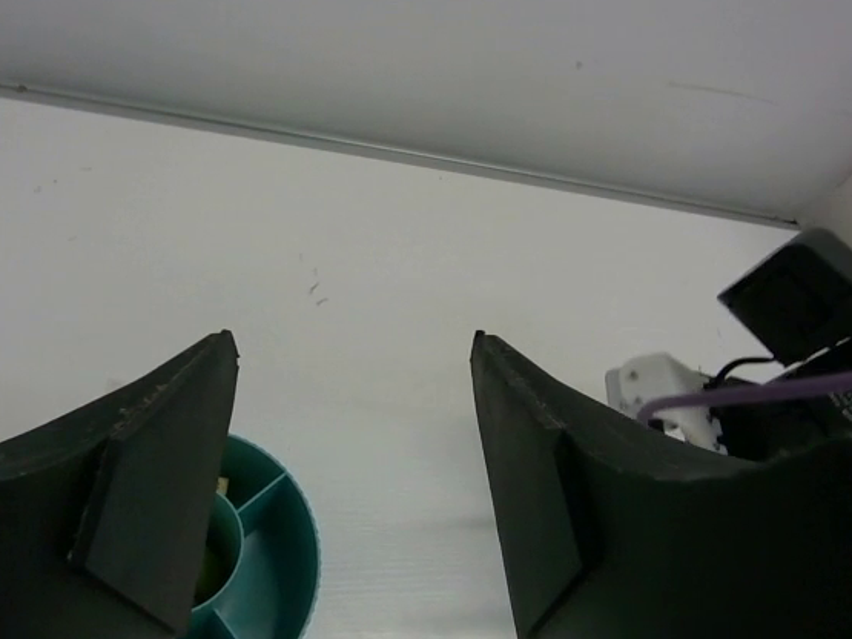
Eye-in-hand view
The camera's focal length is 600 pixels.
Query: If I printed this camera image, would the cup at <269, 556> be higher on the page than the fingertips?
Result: no
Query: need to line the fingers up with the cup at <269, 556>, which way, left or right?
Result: left
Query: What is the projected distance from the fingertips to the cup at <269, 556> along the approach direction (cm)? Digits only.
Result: 2.2
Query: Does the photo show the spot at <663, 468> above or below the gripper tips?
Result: below
